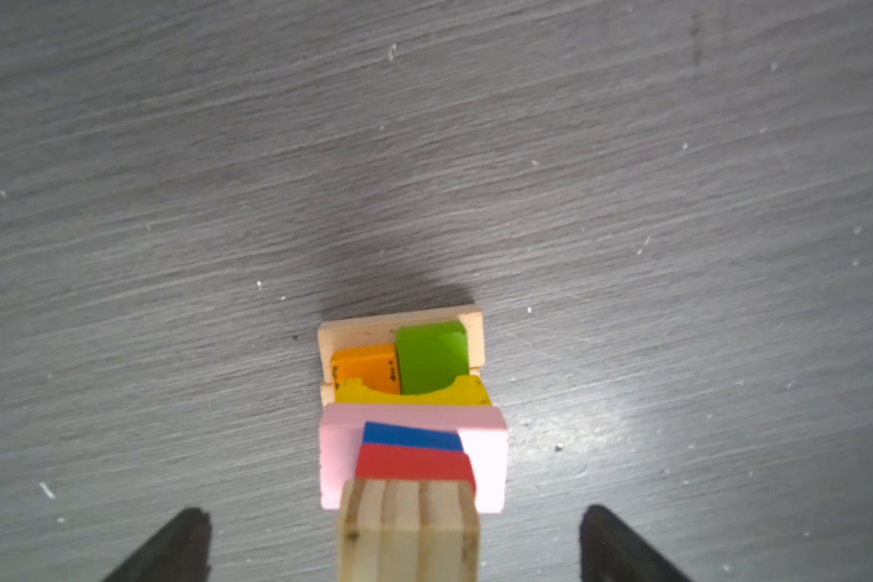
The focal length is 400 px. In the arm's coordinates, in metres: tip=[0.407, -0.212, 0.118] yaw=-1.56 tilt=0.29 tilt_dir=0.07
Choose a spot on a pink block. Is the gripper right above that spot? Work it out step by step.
Pink block: at (479, 424)
Where the gripper would land: (383, 537)
Error right in the image ≈ 0.030 m
Error up in the image ≈ 0.012 m
Image right, in the arm's axes = (cos(yaw), sin(yaw)) = (cos(-1.56), sin(-1.56)) = (0.011, -1.000)
Image up, in the arm's axes = (-sin(yaw), cos(yaw)) = (1.000, 0.011)
Move = error right × image right + error up × image up = 0.030 × (0.011, -1.000) + 0.012 × (1.000, 0.011) = (0.012, -0.030) m
Goal = tip + move = (0.407, -0.212) + (0.012, -0.030) = (0.419, -0.242) m
Distance to move = √(0.012² + (-0.030)²) = 0.032 m
Lined up (within 0.02 m)? 0.032 ≥ 0.02, so no
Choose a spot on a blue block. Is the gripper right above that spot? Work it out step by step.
Blue block: at (381, 434)
Where the gripper would land: (383, 537)
Error right in the image ≈ -0.001 m
Error up in the image ≈ 0.013 m
Image right, in the arm's axes = (cos(yaw), sin(yaw)) = (cos(-1.56), sin(-1.56)) = (0.011, -1.000)
Image up, in the arm's axes = (-sin(yaw), cos(yaw)) = (1.000, 0.011)
Move = error right × image right + error up × image up = -0.001 × (0.011, -1.000) + 0.013 × (1.000, 0.011) = (0.013, 0.001) m
Goal = tip + move = (0.407, -0.212) + (0.013, 0.001) = (0.420, -0.211) m
Distance to move = √(0.013² + 0.001²) = 0.013 m
Lined up (within 0.02 m)? 0.013 < 0.02, so yes
